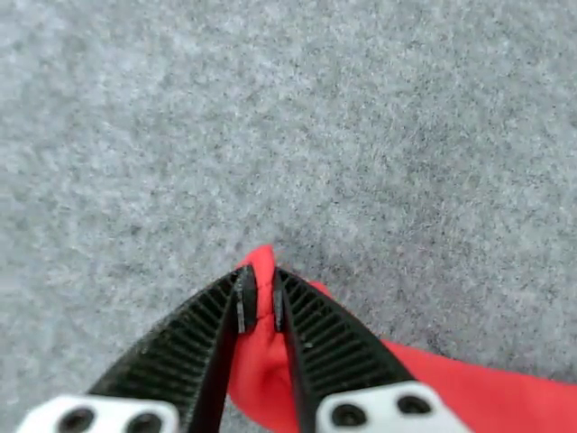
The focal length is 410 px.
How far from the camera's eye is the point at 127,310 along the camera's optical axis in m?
0.135

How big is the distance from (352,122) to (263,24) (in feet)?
0.159

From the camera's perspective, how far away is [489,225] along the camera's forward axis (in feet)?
0.533

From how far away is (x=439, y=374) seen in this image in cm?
14.2

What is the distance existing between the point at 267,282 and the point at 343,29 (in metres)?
0.100

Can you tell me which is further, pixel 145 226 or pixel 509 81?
pixel 509 81

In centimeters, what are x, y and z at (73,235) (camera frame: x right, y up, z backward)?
(-6.7, -0.8, -13.3)

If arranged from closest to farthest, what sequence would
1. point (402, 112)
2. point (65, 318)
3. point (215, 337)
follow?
point (215, 337) → point (65, 318) → point (402, 112)

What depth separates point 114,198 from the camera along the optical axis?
13.7 cm

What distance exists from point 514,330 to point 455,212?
2.03 inches

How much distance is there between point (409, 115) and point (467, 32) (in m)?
0.044

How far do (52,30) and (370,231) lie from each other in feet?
0.427

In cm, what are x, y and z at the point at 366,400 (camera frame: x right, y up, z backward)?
(1.6, -3.4, -7.4)

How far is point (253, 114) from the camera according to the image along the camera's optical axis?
5.83 inches

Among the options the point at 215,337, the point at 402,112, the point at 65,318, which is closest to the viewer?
the point at 215,337

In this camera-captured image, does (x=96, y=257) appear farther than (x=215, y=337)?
Yes

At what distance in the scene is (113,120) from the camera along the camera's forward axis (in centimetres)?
13.9

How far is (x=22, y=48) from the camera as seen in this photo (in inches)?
5.32

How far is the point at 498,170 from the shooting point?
165 millimetres

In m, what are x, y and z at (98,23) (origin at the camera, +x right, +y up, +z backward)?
(-0.061, 0.064, -0.140)

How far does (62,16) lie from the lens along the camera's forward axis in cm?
13.8

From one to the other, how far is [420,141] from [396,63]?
0.104 ft

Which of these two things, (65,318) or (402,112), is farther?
(402,112)
